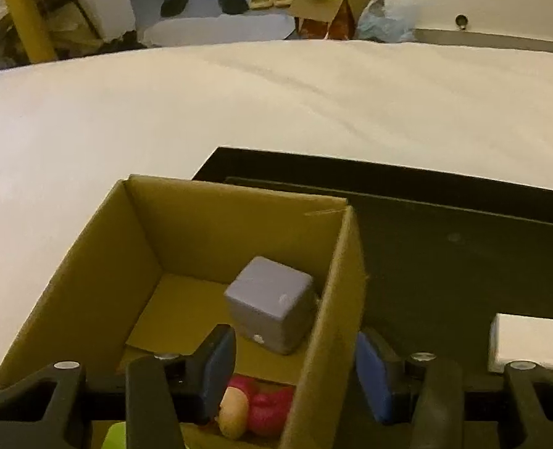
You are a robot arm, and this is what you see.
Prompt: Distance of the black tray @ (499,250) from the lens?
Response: 0.323 m

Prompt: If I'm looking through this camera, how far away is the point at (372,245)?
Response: 0.349 m

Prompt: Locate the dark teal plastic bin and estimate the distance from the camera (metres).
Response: I can't spot any dark teal plastic bin.

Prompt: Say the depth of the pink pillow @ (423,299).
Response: I can't see the pink pillow here.

